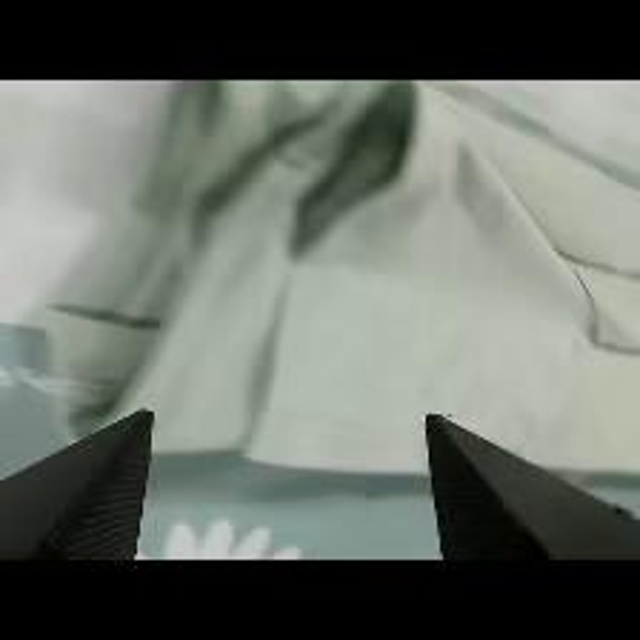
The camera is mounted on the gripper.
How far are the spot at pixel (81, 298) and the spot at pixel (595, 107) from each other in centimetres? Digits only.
27.6
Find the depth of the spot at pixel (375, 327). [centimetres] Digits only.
31.5
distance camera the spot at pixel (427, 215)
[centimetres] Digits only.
31.7
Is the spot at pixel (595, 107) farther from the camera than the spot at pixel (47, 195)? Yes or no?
yes
